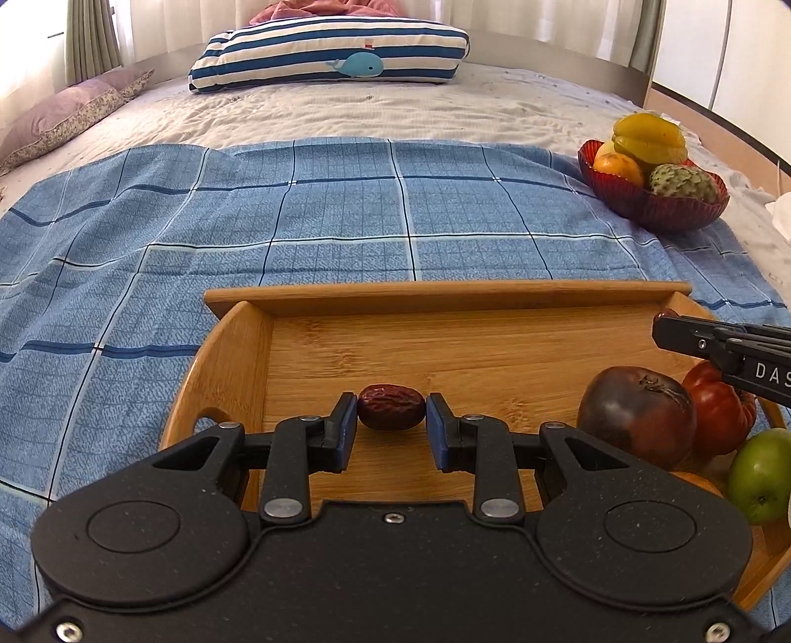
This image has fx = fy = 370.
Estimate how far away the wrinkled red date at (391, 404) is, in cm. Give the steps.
True size ≈ 2.1 cm
Edges: (391, 384), (391, 431)
Size in the image = 431 - 384 = 47 px
Distance = focal length · true size / size in the image = 370 · 2.1 / 47 = 16.5 cm
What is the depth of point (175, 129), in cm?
52.6
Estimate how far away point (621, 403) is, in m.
0.136
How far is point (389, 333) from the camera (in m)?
0.215
